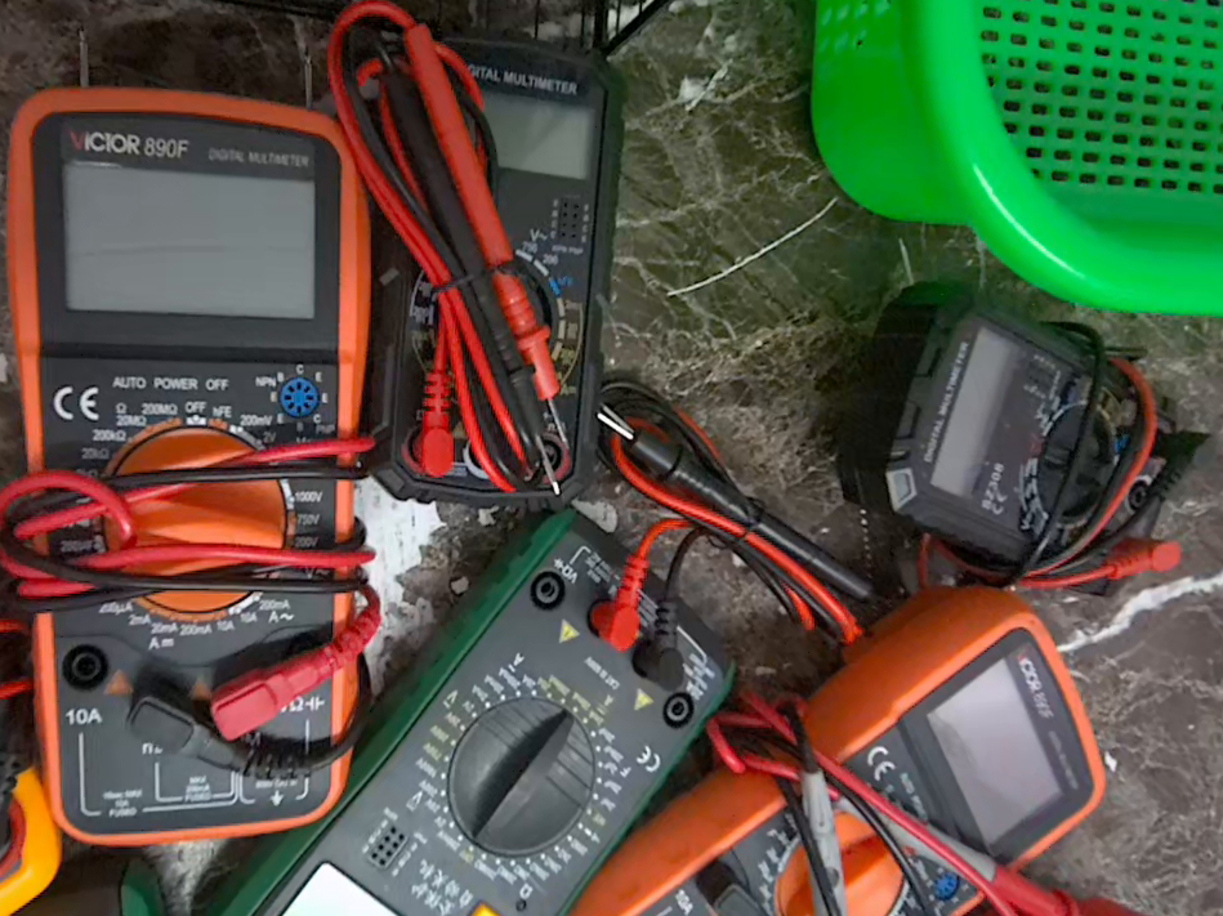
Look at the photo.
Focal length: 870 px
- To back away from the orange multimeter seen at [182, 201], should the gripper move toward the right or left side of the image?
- right
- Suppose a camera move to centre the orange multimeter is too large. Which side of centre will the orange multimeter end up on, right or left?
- right
